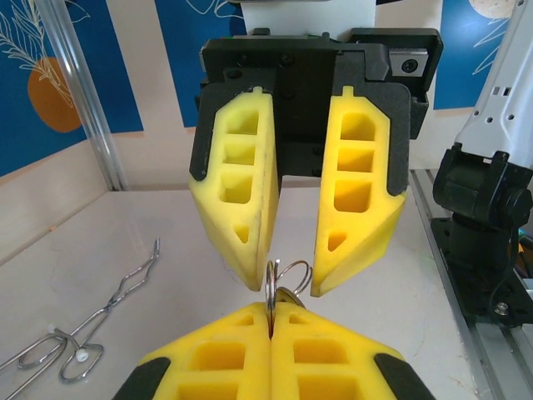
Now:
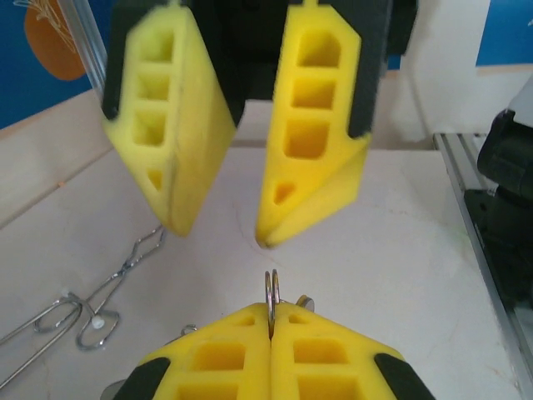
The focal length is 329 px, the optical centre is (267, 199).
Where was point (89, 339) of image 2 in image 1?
[72, 372]
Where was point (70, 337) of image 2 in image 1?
[53, 372]
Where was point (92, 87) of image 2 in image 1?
[86, 137]
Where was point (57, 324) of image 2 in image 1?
[41, 359]
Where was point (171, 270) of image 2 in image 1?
[156, 303]
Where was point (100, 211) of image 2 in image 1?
[89, 251]
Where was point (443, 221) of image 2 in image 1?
[411, 247]
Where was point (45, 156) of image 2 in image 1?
[39, 202]
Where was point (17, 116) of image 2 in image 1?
[15, 165]
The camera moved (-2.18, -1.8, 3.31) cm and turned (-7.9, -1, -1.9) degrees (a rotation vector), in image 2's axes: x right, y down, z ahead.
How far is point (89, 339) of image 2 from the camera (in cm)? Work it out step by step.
Match in image 1: (72, 372)
Lens distortion: small
Corrected for the turn = (72, 372) rotated by (7.9, 1, 1.9) degrees = (86, 310)
Disparity in y = 310 - 339 = -29 px
Pixels from centre = 310 - 199 = 111 px
Depth = (focal length * move down - pixels from centre * move ahead) / disparity = (329 * (-1.8) - 111 * 3.31) / (-29) = (-592.2 - 367.41) / (-29) = -959.61 / (-29) = 33.1 cm
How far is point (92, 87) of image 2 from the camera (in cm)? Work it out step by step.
Match in image 1: (86, 137)
Lens distortion: small
Corrected for the turn = (86, 137) rotated by (7.9, 1, 1.9) degrees = (90, 83)
Disparity in y = 83 - 87 = -4 px, too small to triangulate
Estimated depth ~ 75.0 cm
